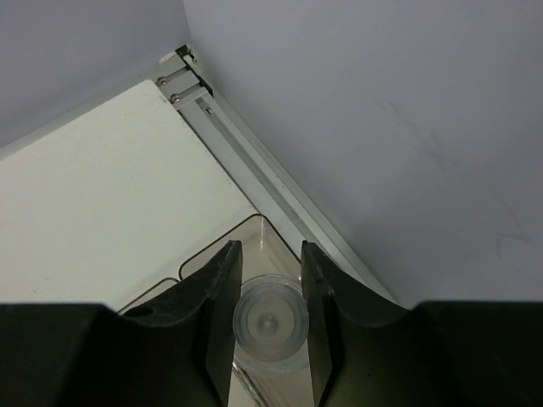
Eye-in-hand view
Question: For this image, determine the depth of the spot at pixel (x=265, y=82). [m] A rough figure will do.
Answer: 0.31 metres

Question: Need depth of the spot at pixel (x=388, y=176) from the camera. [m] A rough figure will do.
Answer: 0.24 metres

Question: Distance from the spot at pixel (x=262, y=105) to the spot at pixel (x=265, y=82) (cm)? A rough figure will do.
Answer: 3 centimetres

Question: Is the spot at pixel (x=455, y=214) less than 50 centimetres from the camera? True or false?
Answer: True

